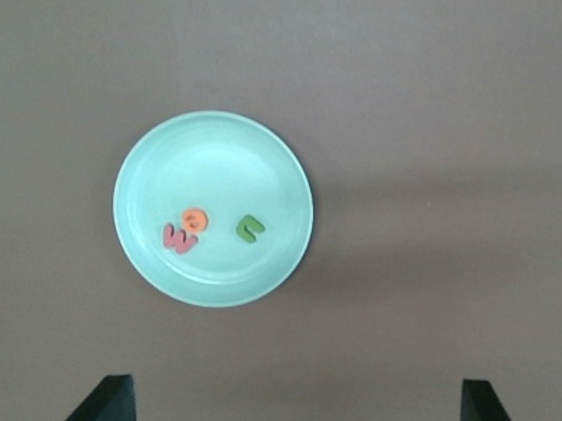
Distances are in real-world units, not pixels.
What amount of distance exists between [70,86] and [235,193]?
19.7cm

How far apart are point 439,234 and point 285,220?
0.16 meters

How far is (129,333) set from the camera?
0.62 m

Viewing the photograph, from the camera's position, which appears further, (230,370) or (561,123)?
(230,370)

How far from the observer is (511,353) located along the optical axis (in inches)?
22.95

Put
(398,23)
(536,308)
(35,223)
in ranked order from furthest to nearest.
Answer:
(35,223), (536,308), (398,23)

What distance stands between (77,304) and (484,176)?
45.3 cm

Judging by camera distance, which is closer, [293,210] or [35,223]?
[293,210]

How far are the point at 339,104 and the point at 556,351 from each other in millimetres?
356

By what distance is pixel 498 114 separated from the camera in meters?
0.54

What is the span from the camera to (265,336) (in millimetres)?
609

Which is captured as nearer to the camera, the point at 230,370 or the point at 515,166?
the point at 515,166

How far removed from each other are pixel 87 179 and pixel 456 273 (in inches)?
15.64

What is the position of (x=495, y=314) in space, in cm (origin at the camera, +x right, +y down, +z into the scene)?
(23.0, 11.2, 57.6)

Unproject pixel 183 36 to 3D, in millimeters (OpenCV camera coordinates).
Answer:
(-95, -173, 553)

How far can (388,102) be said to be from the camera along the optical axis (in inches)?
21.44

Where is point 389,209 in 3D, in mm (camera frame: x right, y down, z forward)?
(113, -2, 566)

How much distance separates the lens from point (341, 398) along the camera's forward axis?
0.61 metres

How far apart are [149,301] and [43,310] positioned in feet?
0.38

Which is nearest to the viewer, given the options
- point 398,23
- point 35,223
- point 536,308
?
point 398,23

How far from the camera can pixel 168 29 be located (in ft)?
1.82

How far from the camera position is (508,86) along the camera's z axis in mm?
528

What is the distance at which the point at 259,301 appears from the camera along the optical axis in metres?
0.60
